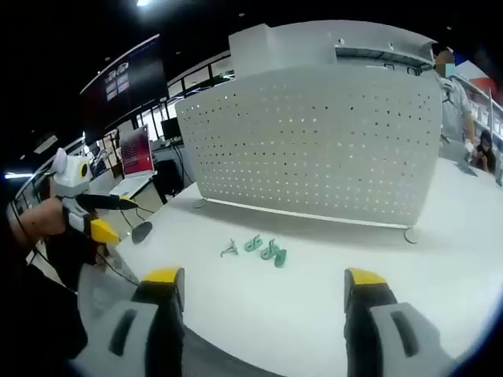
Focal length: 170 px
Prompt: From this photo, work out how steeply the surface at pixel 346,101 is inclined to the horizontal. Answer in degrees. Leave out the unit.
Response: 90

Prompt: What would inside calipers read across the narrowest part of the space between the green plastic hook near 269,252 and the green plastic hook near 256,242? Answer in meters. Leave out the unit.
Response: 0.022

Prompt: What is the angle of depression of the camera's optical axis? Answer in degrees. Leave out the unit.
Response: 28

